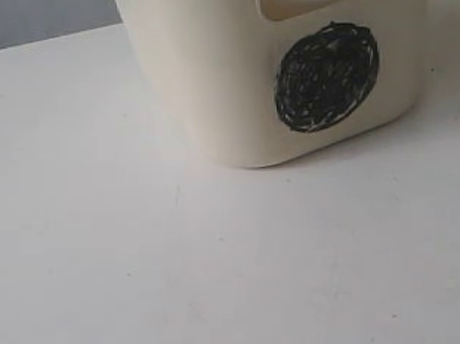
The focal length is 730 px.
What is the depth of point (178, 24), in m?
0.39
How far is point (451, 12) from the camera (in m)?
0.60
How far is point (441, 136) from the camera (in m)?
0.47
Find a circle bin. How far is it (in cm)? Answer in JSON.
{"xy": [268, 77], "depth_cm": 41.7}
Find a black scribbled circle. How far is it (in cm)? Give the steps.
Position in the image: (327, 74)
Opposite edges: (277, 104), (377, 49)
Size in pixels = √((377 − 277)² + (104 − 49)²) = 114 px
True size ≈ 6.8 cm
Distance from the camera = focal length × true size / size in pixels = 730 × 6.8 / 114 = 43.5 cm
